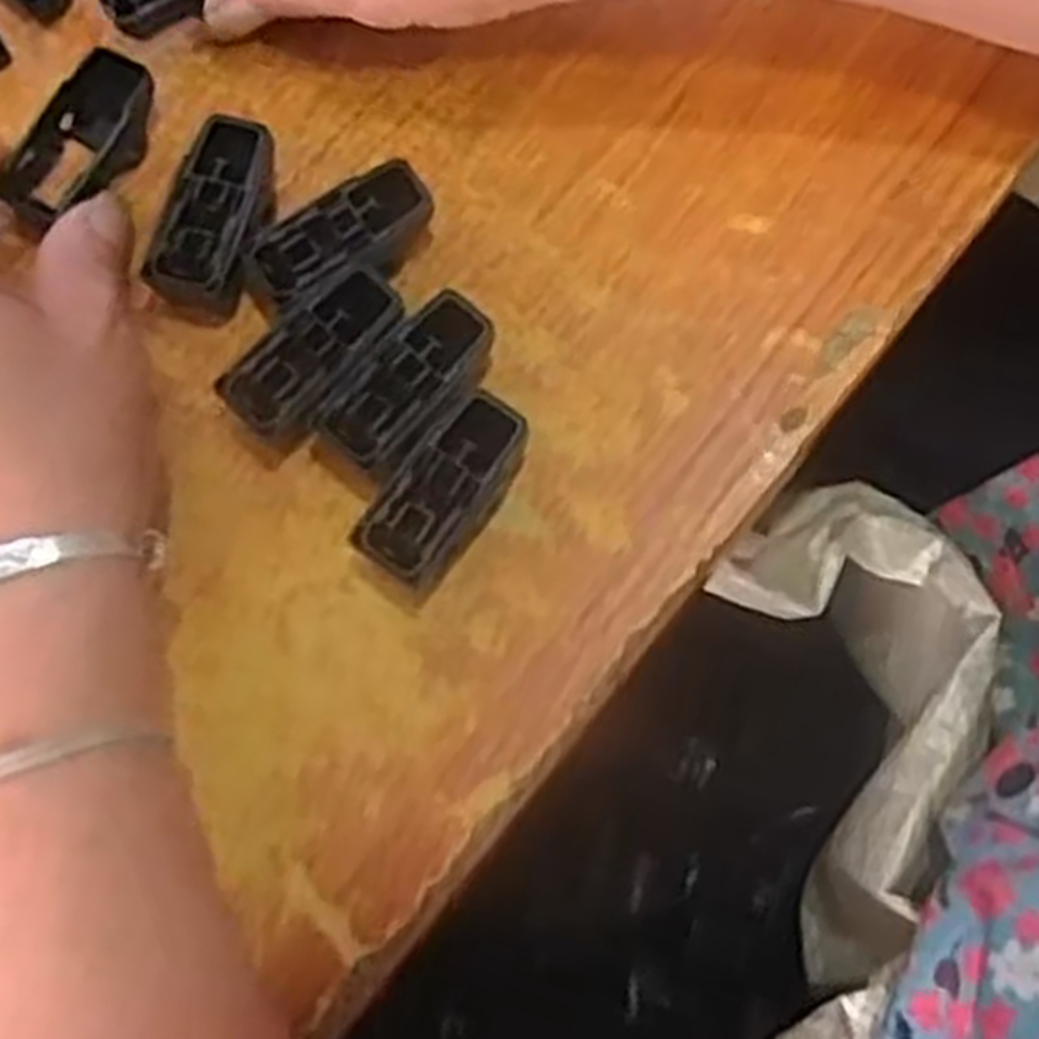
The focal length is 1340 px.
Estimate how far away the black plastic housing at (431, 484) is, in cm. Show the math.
Edge pixels: (514, 409), (379, 575)
Actual span ≈ 5.4 cm
Span in the image = √((514 - 379)² + (575 - 409)²) = 214 px
Depth = focal length · actual span / span in the image = 1340 · 5.4 / 214 = 33.8 cm
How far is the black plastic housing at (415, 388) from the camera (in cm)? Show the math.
Edge pixels: (337, 460), (484, 314)
Actual span ≈ 5.4 cm
Span in the image = √((484 - 337)² + (460 - 314)²) = 207 px
Depth = focal length · actual span / span in the image = 1340 · 5.4 / 207 = 35.0 cm
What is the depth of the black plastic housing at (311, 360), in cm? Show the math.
Edge pixels: (387, 280), (243, 431)
Actual span ≈ 5.4 cm
Span in the image = √((387 - 243)² + (431 - 280)²) = 209 px
Depth = focal length · actual span / span in the image = 1340 · 5.4 / 209 = 34.6 cm
